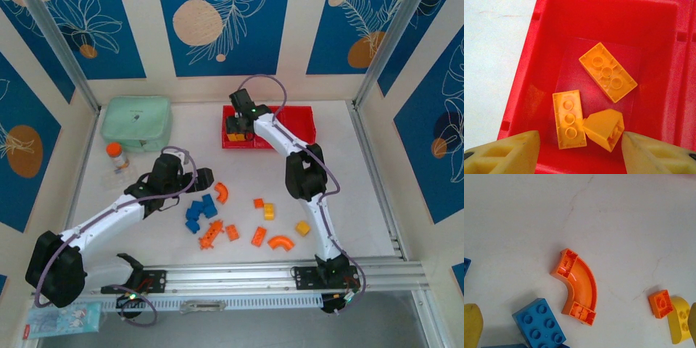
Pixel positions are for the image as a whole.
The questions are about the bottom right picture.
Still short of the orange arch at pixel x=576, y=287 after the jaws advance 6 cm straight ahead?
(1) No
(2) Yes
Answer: 2
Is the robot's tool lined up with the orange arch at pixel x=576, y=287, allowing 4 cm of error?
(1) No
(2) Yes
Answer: 1
